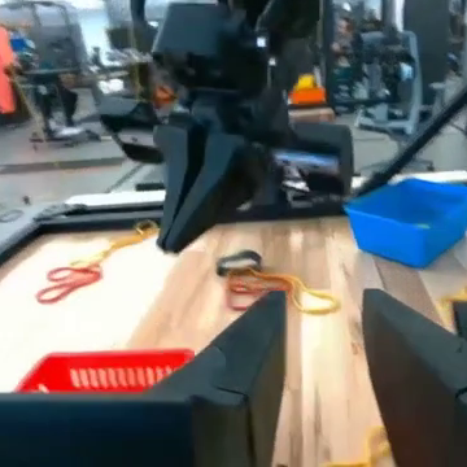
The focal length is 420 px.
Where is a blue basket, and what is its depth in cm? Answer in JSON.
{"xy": [413, 208], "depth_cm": 59.6}
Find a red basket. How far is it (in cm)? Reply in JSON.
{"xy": [96, 371], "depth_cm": 29.6}
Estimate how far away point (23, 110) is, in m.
5.366
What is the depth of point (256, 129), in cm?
27.4
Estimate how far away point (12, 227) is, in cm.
309.3
